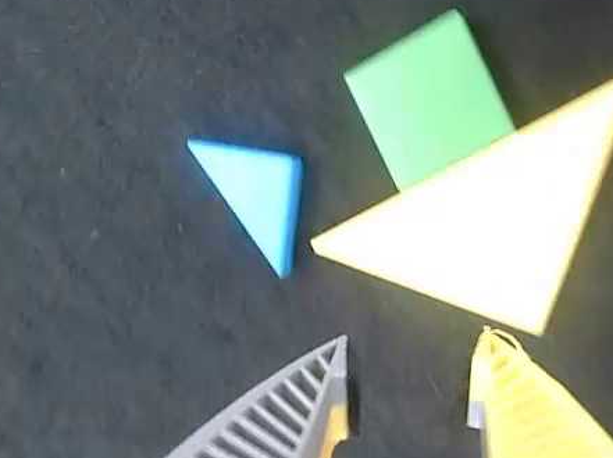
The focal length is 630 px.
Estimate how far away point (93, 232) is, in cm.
20.7
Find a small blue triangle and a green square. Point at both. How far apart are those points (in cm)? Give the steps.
Small blue triangle: pixel (256, 190), depth ≈ 18.3 cm
Green square: pixel (430, 100), depth ≈ 16.5 cm
Gap across the image ≈ 5.4 cm
Depth gap = 18.3 − 16.5 = 1.8 cm
Distance = √(gap across the image² + depth gap²) = √(5.4² + 1.8²) = 5.7 cm
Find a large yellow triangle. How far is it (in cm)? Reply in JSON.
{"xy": [492, 226], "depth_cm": 16.7}
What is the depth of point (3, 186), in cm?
21.2
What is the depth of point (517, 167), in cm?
16.3
